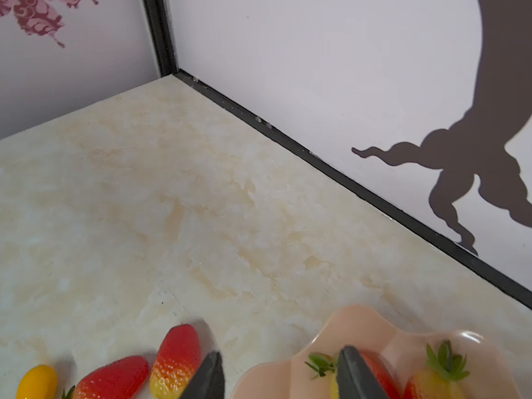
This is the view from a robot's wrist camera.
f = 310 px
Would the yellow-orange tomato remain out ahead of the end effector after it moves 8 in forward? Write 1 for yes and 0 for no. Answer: 0
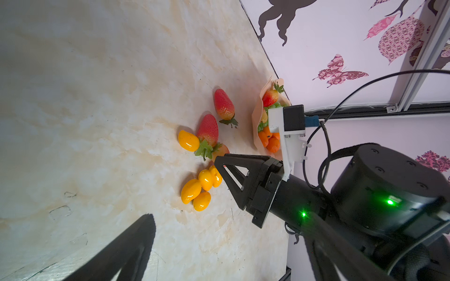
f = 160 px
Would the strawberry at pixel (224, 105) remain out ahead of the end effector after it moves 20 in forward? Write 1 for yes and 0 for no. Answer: 0
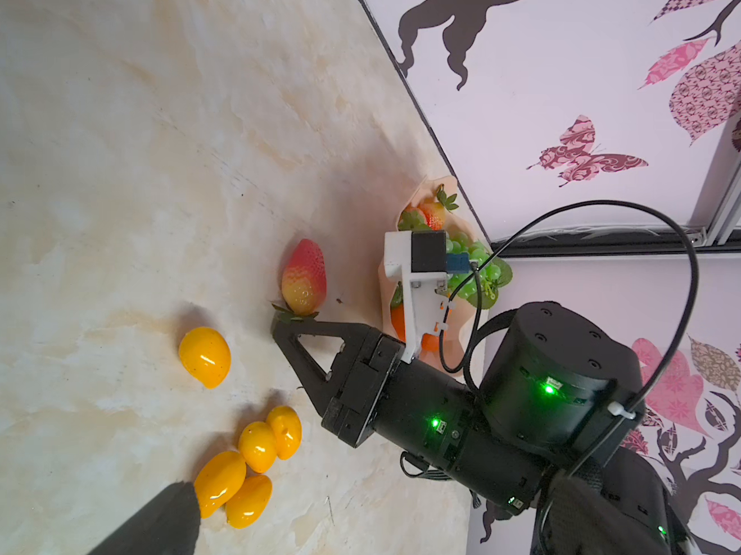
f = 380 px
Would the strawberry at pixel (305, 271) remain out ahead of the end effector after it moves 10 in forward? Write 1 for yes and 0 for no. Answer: 0
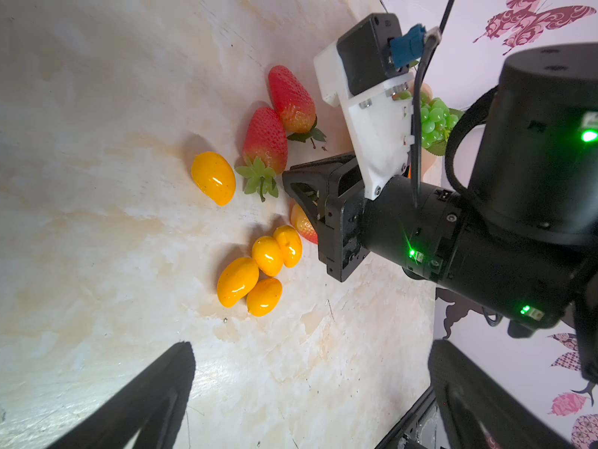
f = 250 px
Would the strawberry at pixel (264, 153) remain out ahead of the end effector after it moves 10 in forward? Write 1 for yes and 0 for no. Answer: 0
